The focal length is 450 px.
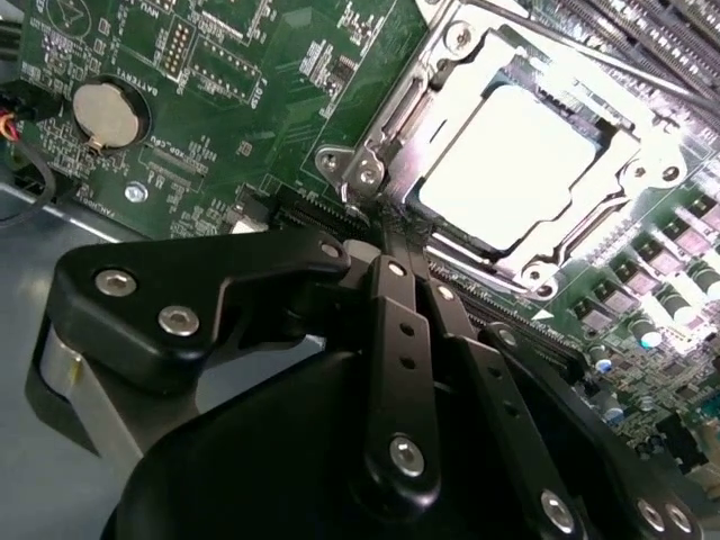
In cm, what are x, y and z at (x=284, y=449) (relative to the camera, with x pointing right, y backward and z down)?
(-1.1, -6.5, 2.7)

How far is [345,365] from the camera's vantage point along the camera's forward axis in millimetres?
87

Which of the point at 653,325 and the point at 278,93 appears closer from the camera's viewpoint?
the point at 278,93

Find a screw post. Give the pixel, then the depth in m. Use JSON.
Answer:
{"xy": [367, 174], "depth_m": 0.142}

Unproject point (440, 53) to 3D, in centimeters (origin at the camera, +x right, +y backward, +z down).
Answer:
(2.3, -12.1, -5.9)

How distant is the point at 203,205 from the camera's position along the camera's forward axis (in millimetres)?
158

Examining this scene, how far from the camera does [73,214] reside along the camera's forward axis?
15.6 cm

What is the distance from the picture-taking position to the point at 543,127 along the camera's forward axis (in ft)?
0.42

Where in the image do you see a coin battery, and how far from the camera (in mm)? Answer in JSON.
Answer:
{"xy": [107, 111], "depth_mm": 135}

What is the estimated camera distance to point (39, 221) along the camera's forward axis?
14.8 cm

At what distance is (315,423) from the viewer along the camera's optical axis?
71 millimetres

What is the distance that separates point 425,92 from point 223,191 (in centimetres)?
7.5

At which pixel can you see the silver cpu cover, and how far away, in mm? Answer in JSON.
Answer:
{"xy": [434, 78], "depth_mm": 125}

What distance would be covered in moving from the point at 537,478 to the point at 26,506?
293 mm

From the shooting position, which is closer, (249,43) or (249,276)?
(249,276)

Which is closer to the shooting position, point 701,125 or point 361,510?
point 361,510

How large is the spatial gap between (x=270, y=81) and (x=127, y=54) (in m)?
0.04

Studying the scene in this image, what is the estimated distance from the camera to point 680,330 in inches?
6.93

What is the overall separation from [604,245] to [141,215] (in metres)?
0.17

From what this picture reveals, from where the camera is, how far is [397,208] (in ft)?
0.48
